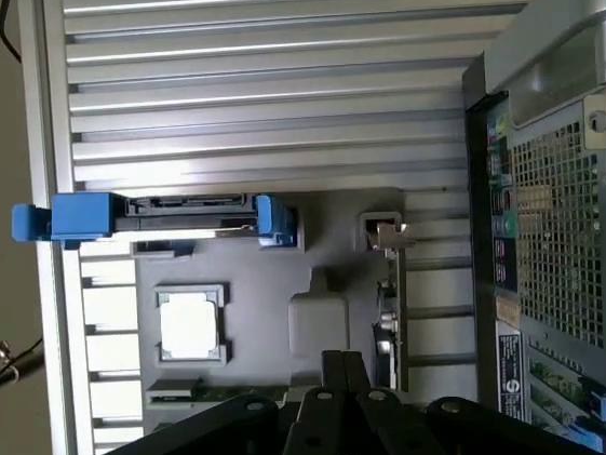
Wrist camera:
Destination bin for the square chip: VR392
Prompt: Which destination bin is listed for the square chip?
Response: The destination bin listed for the square chip is VR392.

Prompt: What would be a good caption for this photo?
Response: A robot gripper's view of computer parts in a grey tray on a slatted metal table, beside a metal case.

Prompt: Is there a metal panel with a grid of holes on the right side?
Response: Yes, there is a perforated metal panel on the right.

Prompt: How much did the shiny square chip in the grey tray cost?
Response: The photo doesn't show a price, so I can't tell what it cost.

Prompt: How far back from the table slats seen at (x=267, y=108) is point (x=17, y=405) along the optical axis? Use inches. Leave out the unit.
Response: 36.3

